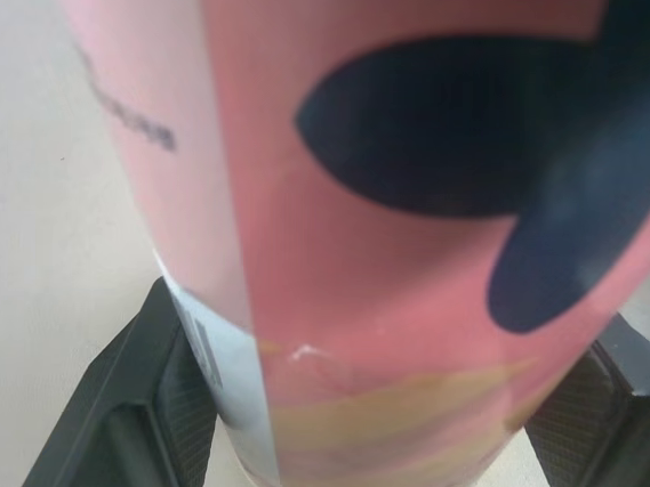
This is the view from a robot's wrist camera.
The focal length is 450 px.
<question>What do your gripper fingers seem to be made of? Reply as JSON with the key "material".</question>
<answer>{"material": "plastic"}</answer>
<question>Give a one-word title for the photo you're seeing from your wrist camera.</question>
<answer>Closeup</answer>
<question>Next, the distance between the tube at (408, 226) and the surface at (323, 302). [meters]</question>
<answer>Around 0.013 meters, point to point.</answer>
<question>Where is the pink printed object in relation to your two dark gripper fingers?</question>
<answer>The pink printed object is between the two dark gripper fingers.</answer>
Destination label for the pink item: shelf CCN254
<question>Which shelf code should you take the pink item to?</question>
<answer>Shelf CCN254</answer>
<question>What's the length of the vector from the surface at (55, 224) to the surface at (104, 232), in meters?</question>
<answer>I'd say 0.014 meters.</answer>
